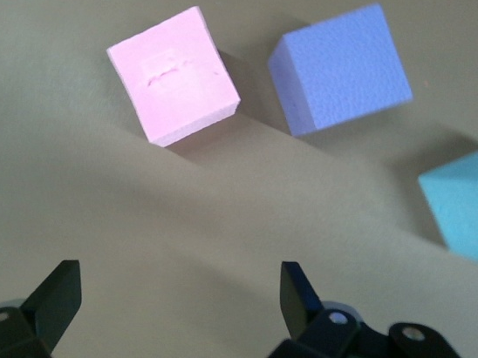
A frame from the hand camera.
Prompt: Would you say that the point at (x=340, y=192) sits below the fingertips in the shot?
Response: No.

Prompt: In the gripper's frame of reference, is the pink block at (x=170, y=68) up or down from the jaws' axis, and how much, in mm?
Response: For the arm to point straight at the pink block at (x=170, y=68), its up/down shift in the end effector's frame is 109 mm up.

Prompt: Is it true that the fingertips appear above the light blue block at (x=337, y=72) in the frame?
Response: No.

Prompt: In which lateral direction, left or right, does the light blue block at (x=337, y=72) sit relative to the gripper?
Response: Right, I think.

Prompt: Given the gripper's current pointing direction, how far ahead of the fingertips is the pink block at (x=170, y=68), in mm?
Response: Something like 46 mm.

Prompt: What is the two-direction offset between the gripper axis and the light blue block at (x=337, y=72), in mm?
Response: Move the gripper 89 mm to the right and 106 mm up.

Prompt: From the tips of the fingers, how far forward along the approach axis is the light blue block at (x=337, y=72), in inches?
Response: Roughly 1.6 in ahead of the tips.

